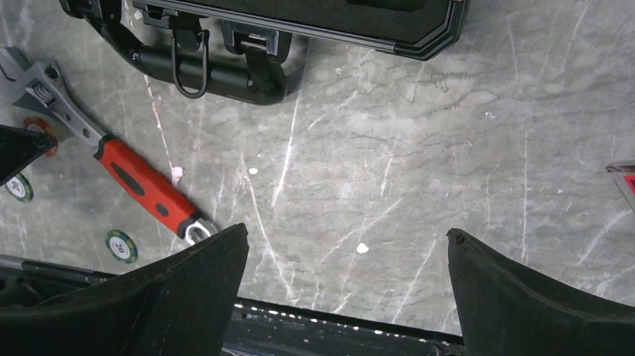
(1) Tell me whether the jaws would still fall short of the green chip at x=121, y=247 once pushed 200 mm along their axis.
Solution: no
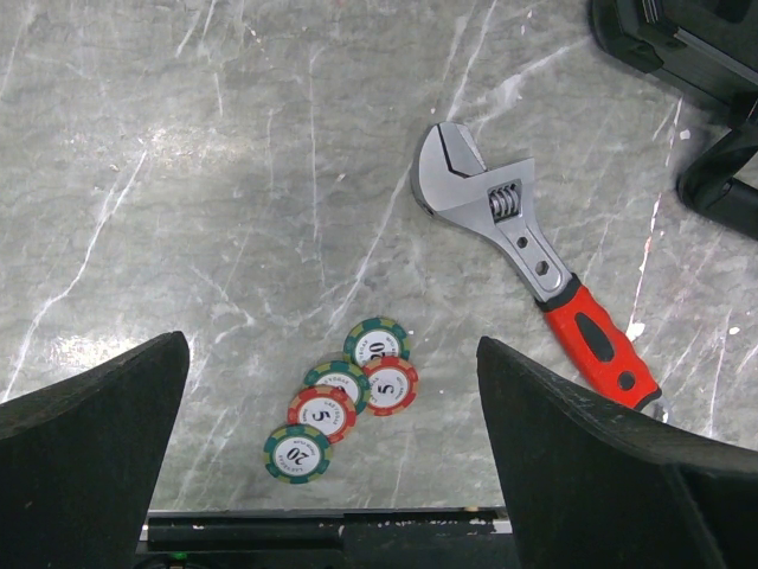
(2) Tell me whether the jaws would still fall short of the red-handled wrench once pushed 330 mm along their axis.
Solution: no
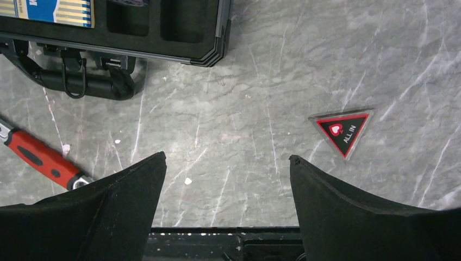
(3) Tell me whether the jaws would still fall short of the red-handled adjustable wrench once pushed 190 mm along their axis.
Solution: no
